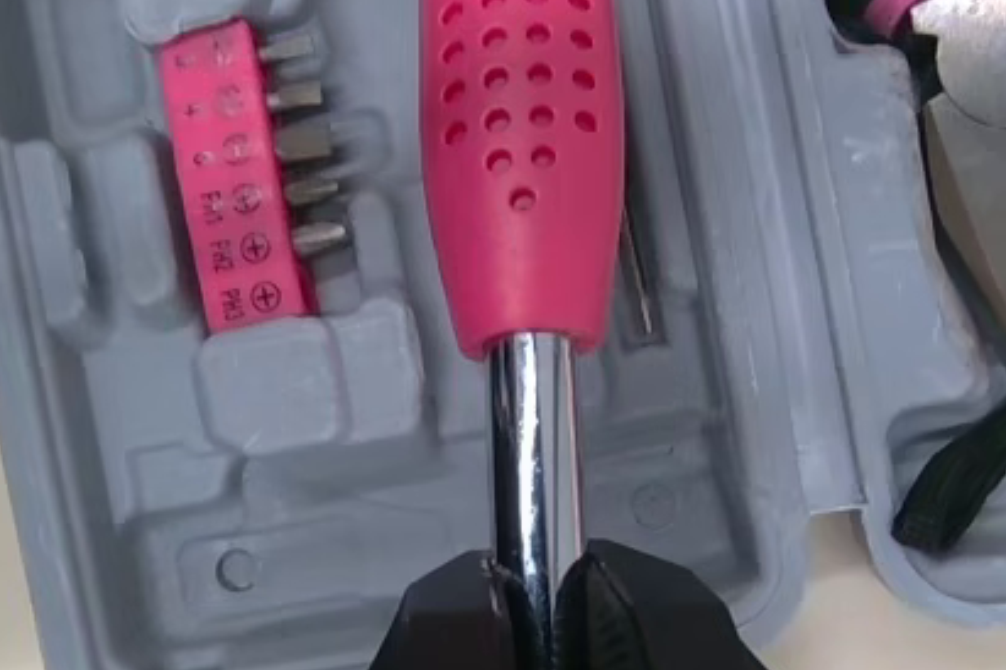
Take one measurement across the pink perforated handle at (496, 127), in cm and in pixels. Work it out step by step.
Real size ≈ 2.1 cm
Endpoints: (422, 127), (622, 127)
Apparent size = 622 − 422 = 200 px
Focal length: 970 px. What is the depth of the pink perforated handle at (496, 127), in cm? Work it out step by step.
Depth = focal length × real size ÷ apparent size = 970 × 2.1 ÷ 200 = 10.2 cm
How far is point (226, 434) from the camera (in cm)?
14.9
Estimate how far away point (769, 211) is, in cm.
13.7
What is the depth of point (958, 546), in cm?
14.0
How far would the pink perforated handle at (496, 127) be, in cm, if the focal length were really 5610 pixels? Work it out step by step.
Depth = focal length × real size ÷ apparent size = 5610 × 2.1 ÷ 200 = 58.9 cm
